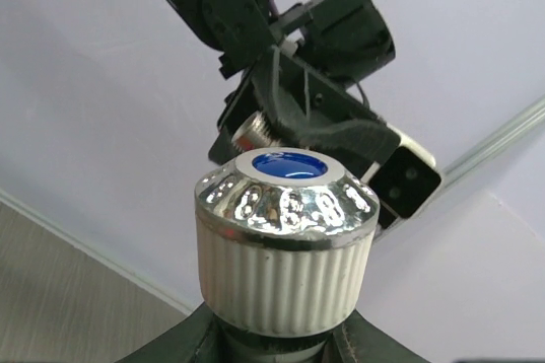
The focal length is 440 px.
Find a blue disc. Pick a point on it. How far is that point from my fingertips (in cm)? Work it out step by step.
Where the fingertips would meet: pixel (275, 294), depth ≈ 14.9 cm
Blue disc: pixel (282, 164), depth ≈ 9.7 cm
Ahead = object depth - fingertip depth = 9.7 - 14.9 = -5.2 cm
Right of the fingertips ≈ 0.3 cm
Down from the fingertips ≈ -3.5 cm
Straight-line distance = √(ahead² + right² + down²) = √((-5.2)² + 0.3² + (-3.5)²) = 6.3 cm
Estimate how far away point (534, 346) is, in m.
0.651
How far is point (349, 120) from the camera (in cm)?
25.0
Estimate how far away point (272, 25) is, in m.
0.315
